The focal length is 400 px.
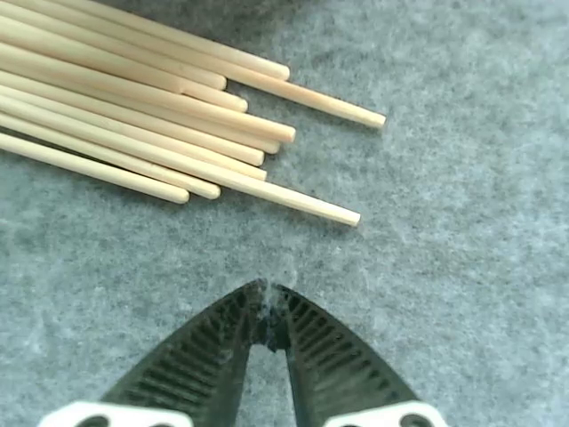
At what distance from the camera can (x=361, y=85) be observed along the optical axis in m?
0.148

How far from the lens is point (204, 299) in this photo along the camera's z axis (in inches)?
5.46

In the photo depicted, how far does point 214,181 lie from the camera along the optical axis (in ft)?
0.464

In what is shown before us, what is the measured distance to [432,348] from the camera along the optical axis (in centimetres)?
13.2

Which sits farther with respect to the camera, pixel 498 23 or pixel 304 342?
pixel 498 23

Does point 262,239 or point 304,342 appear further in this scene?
point 262,239

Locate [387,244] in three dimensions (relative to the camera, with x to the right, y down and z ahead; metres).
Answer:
(0.032, 0.010, 0.138)

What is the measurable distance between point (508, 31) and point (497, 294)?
96mm

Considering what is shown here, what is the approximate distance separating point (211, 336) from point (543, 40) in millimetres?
154

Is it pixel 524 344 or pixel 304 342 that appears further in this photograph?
pixel 524 344

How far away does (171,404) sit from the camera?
0.258ft

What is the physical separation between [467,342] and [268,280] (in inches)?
2.69

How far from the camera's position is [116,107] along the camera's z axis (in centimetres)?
15.0

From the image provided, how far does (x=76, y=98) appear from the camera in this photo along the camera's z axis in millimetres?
151

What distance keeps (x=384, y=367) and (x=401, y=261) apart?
5.4 centimetres

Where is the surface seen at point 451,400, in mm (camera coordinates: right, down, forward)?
(50, 60, 129)

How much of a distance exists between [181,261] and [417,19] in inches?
4.91

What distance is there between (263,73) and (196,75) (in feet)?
0.081

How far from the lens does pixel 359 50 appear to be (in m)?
0.150

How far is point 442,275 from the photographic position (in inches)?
5.35

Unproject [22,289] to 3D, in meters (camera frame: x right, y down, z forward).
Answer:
(-0.096, 0.027, 0.142)
